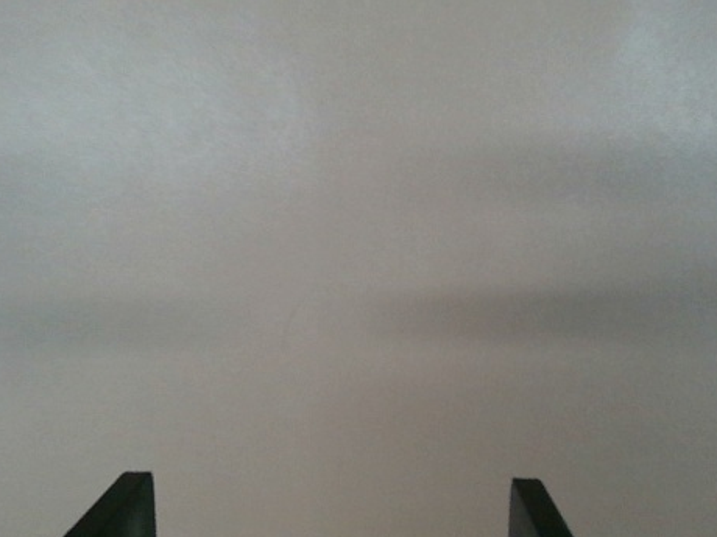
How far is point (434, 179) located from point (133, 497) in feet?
0.883

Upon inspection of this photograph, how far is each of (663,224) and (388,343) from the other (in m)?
0.185

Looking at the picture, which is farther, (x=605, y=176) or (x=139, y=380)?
(x=139, y=380)

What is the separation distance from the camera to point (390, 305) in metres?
0.381

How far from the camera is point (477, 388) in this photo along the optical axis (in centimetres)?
39.1

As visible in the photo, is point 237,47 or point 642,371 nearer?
point 237,47

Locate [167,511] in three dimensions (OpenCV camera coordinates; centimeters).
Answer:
(-13.2, 16.8, 41.5)

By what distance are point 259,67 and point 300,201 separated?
0.081 metres

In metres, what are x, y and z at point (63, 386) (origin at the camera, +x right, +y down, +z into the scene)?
(-0.194, 0.078, 0.398)

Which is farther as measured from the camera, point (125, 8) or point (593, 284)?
point (593, 284)

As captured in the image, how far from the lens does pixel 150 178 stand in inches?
14.53

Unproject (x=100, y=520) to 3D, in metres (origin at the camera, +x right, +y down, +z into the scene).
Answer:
(-0.054, 0.052, 0.125)

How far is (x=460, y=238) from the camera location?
37.1cm

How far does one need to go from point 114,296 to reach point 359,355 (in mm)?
160

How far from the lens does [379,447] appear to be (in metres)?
0.401

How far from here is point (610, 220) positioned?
367 millimetres

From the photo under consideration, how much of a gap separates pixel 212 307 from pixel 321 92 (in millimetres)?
149

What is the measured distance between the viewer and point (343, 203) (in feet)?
1.210

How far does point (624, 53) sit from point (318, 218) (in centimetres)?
20.3

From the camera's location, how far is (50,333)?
391 millimetres

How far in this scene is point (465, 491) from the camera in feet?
1.331
